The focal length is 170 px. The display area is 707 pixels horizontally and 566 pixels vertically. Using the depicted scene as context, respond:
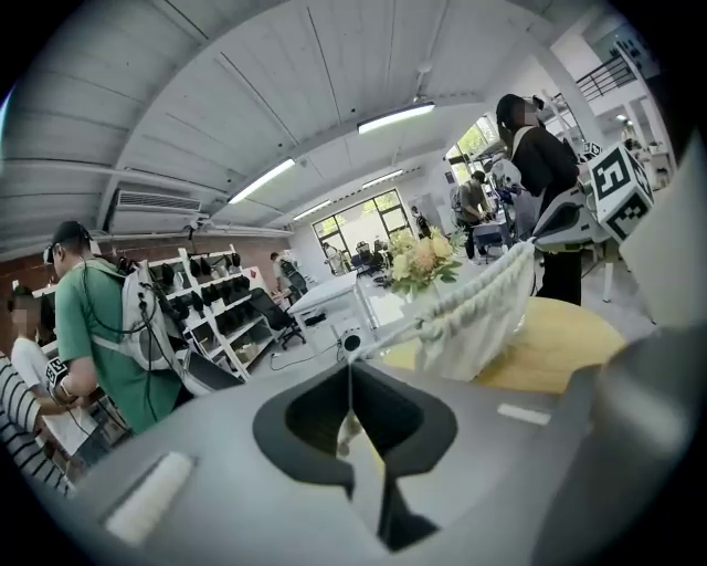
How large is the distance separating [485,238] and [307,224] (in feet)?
14.896

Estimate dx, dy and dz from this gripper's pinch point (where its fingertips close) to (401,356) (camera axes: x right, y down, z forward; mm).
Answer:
(134, 165, 316)

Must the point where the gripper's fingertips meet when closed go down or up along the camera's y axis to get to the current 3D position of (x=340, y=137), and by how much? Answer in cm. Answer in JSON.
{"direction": "up", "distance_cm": 229.9}

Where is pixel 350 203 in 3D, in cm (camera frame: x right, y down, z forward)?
(1.5, -225.3, 480.9)

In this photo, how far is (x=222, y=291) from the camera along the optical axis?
2.245m

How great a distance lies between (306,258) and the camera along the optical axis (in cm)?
497.1

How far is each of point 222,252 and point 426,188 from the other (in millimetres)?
5782

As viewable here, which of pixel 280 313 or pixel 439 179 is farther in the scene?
pixel 439 179

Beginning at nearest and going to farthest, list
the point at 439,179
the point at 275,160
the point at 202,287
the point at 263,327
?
1. the point at 202,287
2. the point at 275,160
3. the point at 263,327
4. the point at 439,179

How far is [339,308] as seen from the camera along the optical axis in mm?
1537

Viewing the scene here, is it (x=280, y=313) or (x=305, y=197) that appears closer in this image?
(x=280, y=313)

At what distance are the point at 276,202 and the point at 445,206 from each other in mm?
5217

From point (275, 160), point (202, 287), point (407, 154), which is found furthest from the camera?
point (407, 154)

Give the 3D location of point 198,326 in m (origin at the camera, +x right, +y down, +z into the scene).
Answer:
(-1.993, 0.642, 1.687)

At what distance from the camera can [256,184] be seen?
2.161 metres

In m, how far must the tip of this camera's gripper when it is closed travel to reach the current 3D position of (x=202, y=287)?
2.718

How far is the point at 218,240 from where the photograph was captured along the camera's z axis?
309.4cm

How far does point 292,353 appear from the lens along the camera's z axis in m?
2.444

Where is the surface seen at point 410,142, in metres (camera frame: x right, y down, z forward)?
(1.500, -3.393, 3.333)

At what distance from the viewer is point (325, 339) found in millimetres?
2451

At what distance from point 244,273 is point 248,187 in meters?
1.618

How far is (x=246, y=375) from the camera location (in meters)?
2.073

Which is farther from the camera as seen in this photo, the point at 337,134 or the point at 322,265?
the point at 322,265

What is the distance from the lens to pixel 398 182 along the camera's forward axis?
15.501 feet

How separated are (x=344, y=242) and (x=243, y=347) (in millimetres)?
3804

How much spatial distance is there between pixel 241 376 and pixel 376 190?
554.9 centimetres

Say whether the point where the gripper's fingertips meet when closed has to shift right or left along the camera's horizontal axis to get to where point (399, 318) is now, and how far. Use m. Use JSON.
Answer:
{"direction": "right", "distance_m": 0.699}
